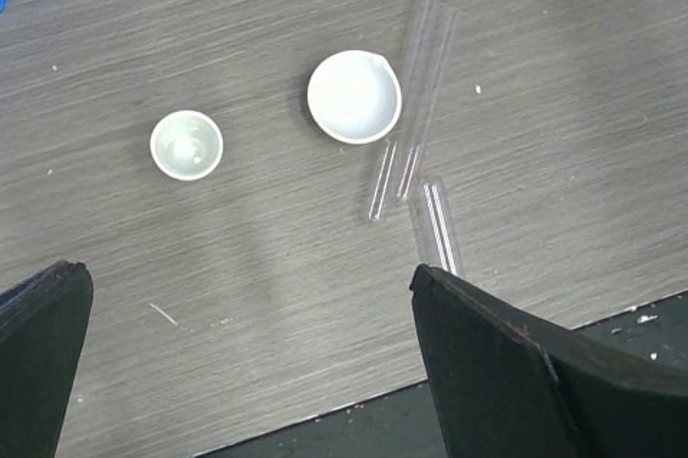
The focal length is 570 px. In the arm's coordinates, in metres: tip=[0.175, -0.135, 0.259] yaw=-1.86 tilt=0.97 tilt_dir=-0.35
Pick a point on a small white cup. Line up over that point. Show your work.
Small white cup: at (186, 139)
Spot straight below the gripper: (222, 263)
Offset right in the picture ~ -0.025 m
Offset up in the picture ~ 0.082 m
Picture right, in the arm's axes = (cos(yaw), sin(yaw)) = (cos(-1.86), sin(-1.86)) = (-0.285, -0.958)
Picture up, in the arm's axes = (-sin(yaw), cos(yaw)) = (0.958, -0.285)
Move = offset right * picture right + offset up * picture up = -0.025 * (-0.285, -0.958) + 0.082 * (0.958, -0.285) = (0.086, 0.001) m
New position = tip + move = (0.175, -0.135) + (0.086, 0.001) = (0.261, -0.134) m
Distance to move = sqrt(0.086**2 + 0.001**2) = 0.086 m
Lined up before moving (within 0.02 m)? 0.086 >= 0.02, so no
